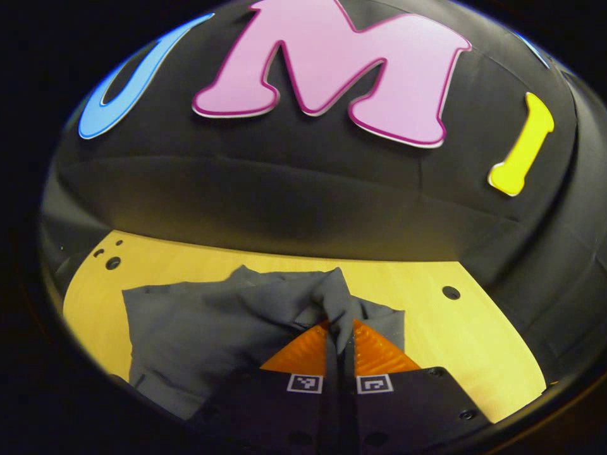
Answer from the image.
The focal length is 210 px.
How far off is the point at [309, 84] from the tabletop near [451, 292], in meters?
0.533
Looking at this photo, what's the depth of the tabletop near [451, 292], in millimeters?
357
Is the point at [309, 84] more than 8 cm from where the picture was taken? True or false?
True
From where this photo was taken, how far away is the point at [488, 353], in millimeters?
185
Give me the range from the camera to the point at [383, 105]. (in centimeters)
19.6
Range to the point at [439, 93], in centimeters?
16.7
